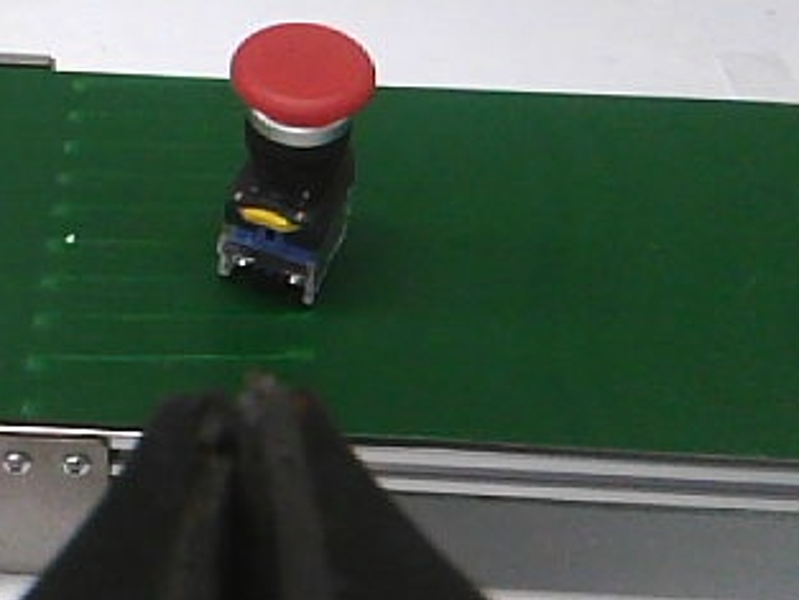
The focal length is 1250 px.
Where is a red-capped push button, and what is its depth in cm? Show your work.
Location: (302, 75)
Edges: (231, 75), (373, 75)
Span in pixels = 373 − 231 = 142 px
Real span ≈ 3.7 cm
Depth = focal length × real span ÷ span in pixels = 1250 × 3.7 ÷ 142 = 32.6 cm
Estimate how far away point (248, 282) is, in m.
0.36
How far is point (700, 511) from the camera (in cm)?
34.6
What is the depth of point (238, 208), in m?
0.34
